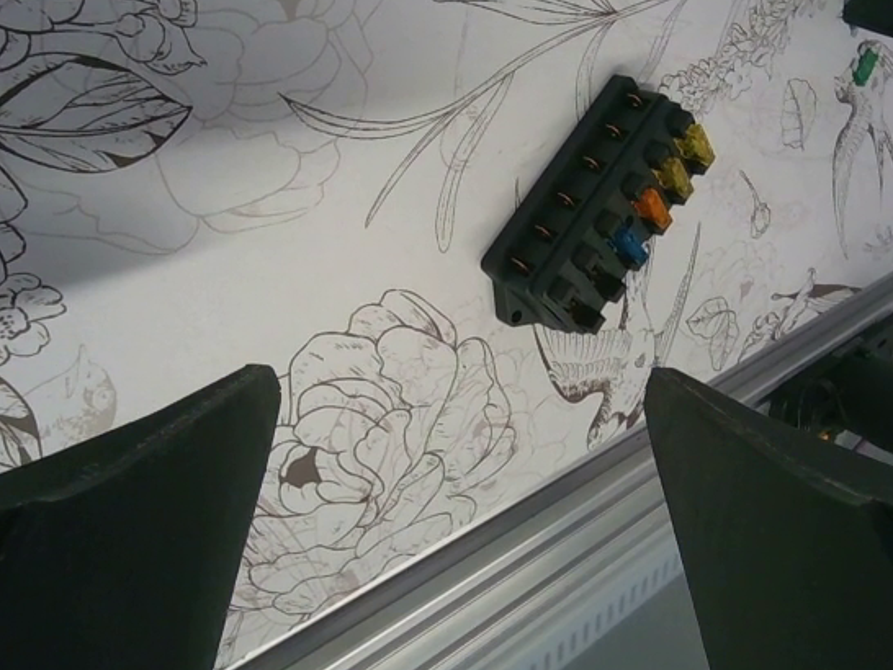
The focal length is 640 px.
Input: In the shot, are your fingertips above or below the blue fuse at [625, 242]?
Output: Below.
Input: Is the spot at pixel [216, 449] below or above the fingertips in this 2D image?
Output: Below.
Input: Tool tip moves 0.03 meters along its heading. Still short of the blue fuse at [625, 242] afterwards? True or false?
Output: True.
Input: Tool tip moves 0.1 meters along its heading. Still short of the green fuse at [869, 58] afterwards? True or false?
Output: True.
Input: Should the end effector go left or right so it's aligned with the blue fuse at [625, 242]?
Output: right
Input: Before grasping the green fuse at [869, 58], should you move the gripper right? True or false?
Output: True.
